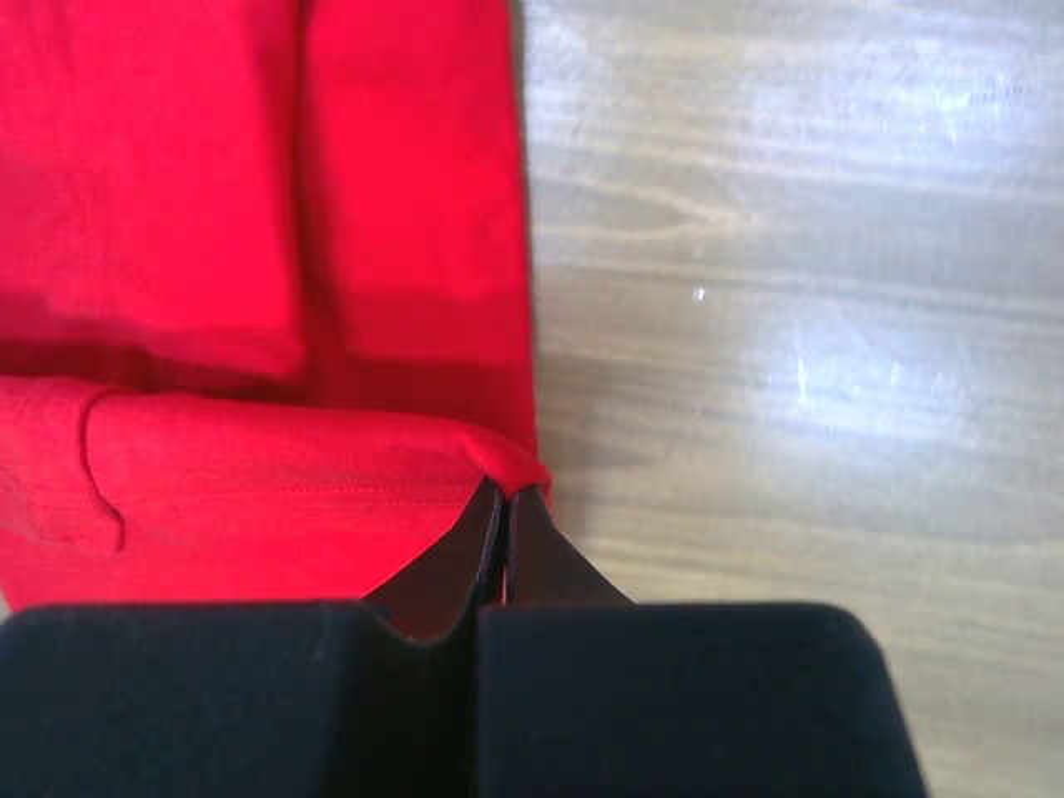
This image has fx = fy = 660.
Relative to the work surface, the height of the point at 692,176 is 0 centimeters.
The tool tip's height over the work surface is 5 centimeters.
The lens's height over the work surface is 18 centimeters.
